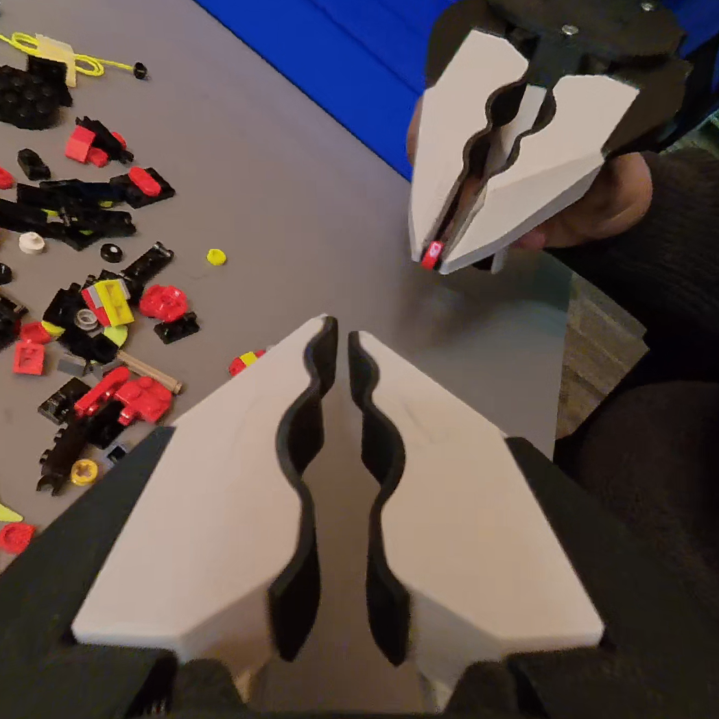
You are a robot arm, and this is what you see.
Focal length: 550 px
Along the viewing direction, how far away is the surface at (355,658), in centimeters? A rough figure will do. Roughly 18 centimeters.
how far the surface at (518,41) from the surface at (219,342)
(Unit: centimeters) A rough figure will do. 16 centimeters or so.
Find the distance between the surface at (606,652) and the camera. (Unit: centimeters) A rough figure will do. It's 6 centimeters away.
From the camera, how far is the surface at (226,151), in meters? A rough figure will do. Maybe 0.30 meters.
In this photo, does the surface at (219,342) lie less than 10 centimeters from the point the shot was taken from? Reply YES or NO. NO.
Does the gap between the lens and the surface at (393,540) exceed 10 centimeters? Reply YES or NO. NO.
